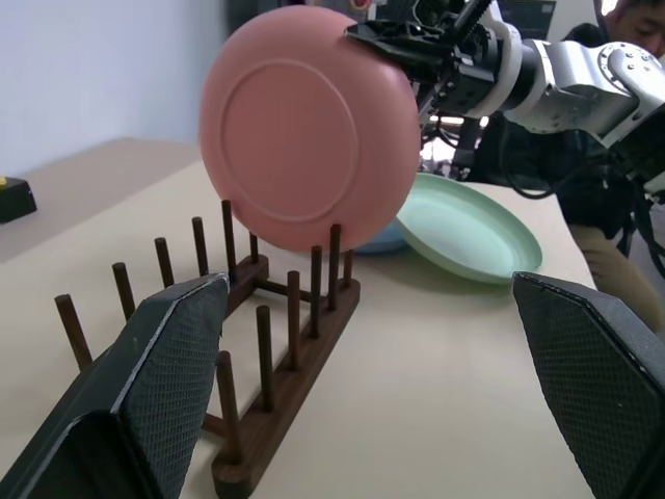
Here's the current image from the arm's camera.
Measure the spot at (x=358, y=55) to the upright pink plate at (x=306, y=147), straight line.
=> Roughly 7.1 centimeters
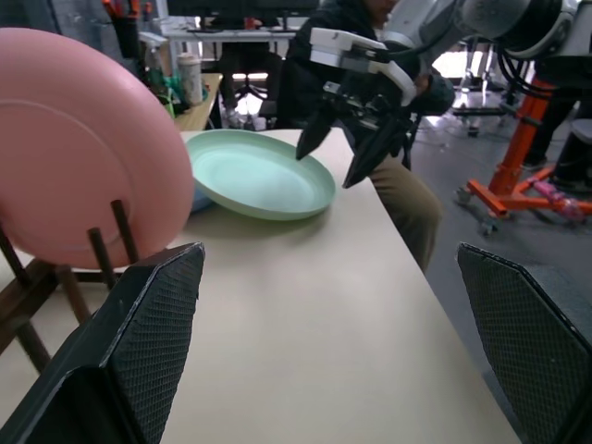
Measure the spot at (x=383, y=217) to the seated person at (x=405, y=202), straight line.
=> Roughly 49.0 centimeters
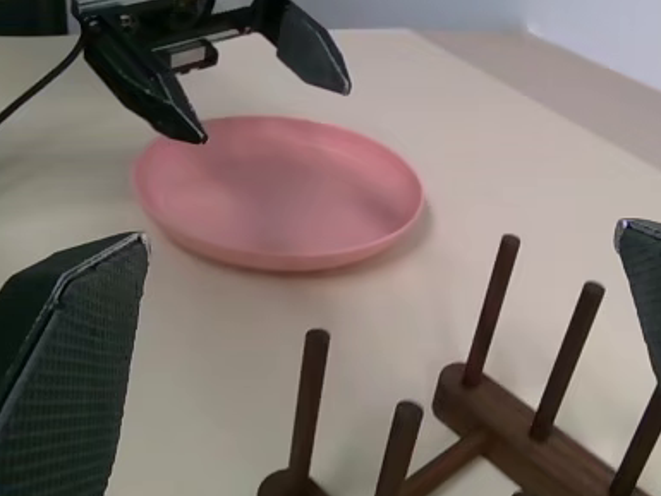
Measure the pink plate at (x=285, y=198) to the spot at (x=517, y=421), straight line.
=> Roughly 22.0 centimeters
